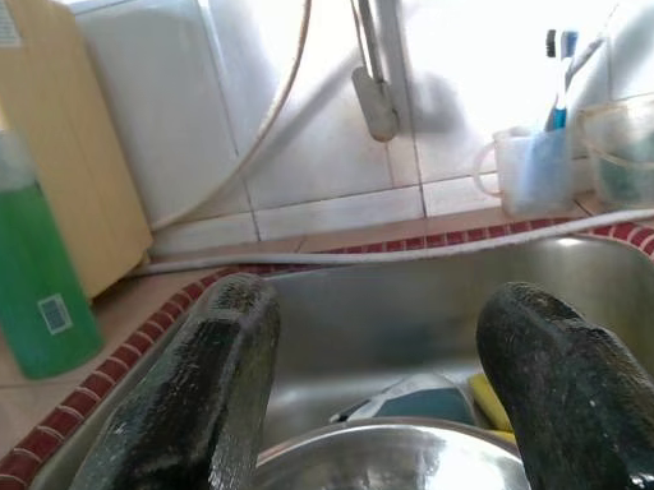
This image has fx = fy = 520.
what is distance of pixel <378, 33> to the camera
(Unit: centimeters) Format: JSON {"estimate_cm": 49.8}
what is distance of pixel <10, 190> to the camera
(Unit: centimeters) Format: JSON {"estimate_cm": 33.9}
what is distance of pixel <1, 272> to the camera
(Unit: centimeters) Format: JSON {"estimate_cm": 34.0}
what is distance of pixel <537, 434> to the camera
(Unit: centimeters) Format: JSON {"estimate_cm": 7.8}
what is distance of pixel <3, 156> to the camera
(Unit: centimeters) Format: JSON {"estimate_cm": 33.9}
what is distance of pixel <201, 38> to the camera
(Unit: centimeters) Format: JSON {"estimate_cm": 52.4}
